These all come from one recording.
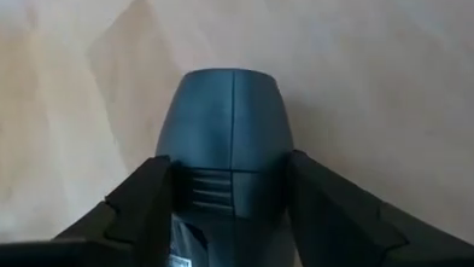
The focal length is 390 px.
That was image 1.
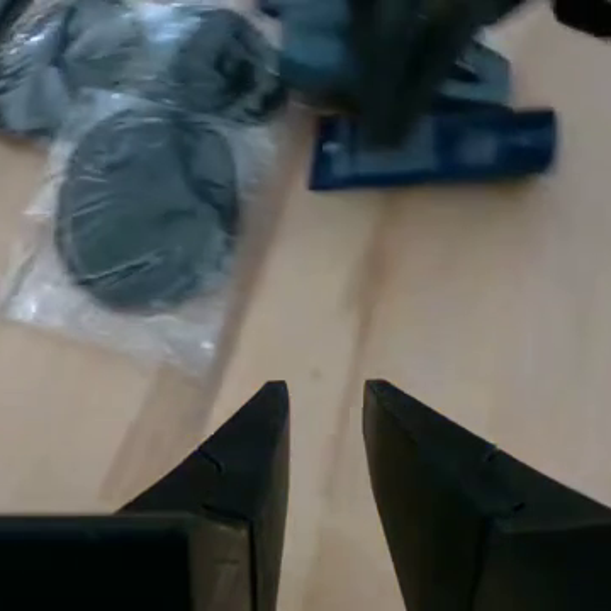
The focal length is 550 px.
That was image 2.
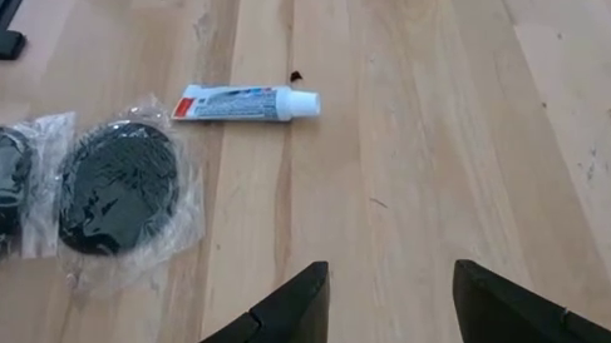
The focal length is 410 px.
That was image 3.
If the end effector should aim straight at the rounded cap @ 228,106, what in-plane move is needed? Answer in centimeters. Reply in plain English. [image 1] 0.2 cm left and 2.0 cm up, roughly.
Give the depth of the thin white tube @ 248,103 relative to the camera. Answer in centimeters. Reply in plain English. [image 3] That's 27.5 cm.
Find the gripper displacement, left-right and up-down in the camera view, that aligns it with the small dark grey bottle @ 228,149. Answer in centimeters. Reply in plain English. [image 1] Slide 0.2 cm left and 1.2 cm up.
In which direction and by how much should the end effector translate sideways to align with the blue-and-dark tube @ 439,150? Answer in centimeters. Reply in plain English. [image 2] Roughly 5.9 cm right.
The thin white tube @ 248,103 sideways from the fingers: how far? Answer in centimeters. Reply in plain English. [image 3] Roughly 8.2 cm left for the thin white tube @ 248,103.
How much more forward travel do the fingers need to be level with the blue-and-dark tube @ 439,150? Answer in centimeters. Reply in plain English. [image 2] Approximately 14.3 cm.
